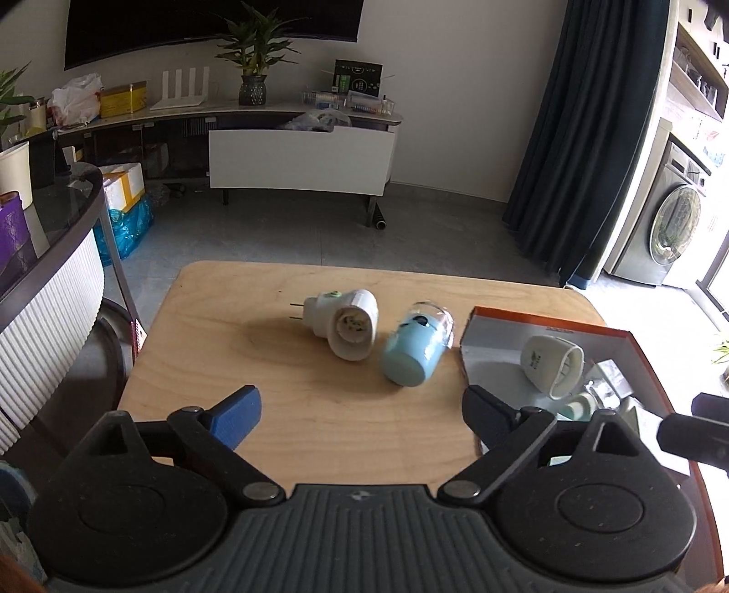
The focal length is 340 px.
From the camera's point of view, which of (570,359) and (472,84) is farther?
(472,84)

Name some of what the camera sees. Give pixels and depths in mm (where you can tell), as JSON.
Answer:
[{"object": "washing machine", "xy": [674, 228]}, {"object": "wooden table", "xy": [255, 347], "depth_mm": 295}, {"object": "orange-rimmed box", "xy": [544, 322], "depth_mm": 316}, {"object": "TV cabinet", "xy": [300, 155], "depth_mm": 1010}, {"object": "dark curtain", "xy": [587, 137], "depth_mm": 974}]

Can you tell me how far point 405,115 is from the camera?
1342 millimetres

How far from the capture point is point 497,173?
1.55m

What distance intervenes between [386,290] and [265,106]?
1.03 metres

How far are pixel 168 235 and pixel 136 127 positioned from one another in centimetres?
45.4

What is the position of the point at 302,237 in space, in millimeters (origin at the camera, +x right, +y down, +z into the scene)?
(-223, -267, 1208)

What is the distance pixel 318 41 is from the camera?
42.34 inches

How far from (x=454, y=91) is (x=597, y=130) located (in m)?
0.66

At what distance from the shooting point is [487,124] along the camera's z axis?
1374 mm

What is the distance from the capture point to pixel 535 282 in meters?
1.24

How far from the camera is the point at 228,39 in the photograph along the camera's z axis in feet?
2.86

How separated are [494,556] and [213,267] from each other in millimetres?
400

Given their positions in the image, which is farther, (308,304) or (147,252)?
(147,252)

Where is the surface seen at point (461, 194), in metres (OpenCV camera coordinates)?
(0.499, -0.600, 1.630)

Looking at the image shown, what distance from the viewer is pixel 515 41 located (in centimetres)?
107.1

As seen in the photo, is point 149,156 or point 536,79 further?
point 536,79

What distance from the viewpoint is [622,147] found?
0.83 metres
